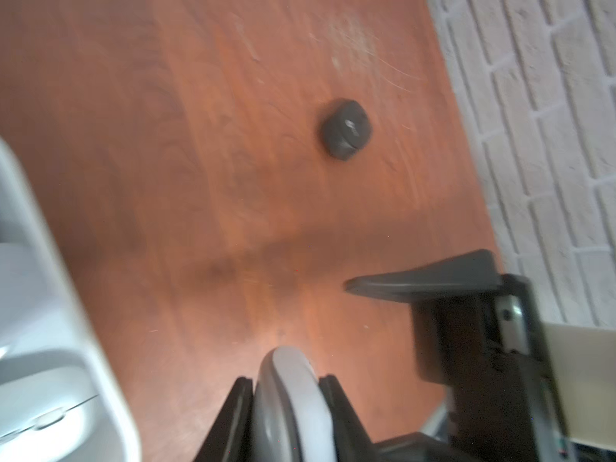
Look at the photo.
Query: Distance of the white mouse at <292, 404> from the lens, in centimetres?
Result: Around 6.7 centimetres
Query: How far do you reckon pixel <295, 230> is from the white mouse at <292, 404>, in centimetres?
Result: Around 27.2 centimetres
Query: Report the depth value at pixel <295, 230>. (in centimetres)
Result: Around 33.6 centimetres
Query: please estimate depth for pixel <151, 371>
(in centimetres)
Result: Around 20.3 centimetres
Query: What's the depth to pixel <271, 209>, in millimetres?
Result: Around 318 millimetres
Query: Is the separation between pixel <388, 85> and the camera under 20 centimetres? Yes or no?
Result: No
